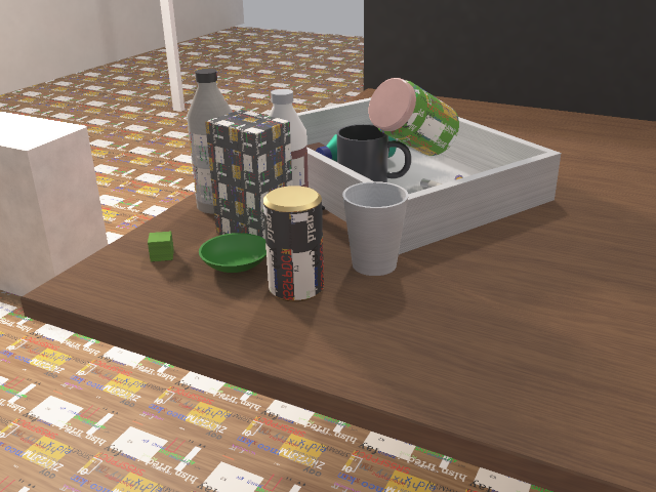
[request] Who is nearer to the camera, the cup located at (374,226) or the point at (418,457)?
[reply] the cup located at (374,226)
[request] Looking at this photo, what's the depth of the point at (366,223)? Measure in cm.
[reply] about 83.5cm
[request] The box located at (246,167) from the cup located at (374,226), distance? Measure in cm.
[reply] about 18.7cm
[request] Checking: how far is the box located at (246,167) from my camera right now? Measure in cm.
[reply] about 89.8cm
[request] What is the distance between the camera and the cube located at (160,246)? Measure in cm.
[reply] about 90.9cm
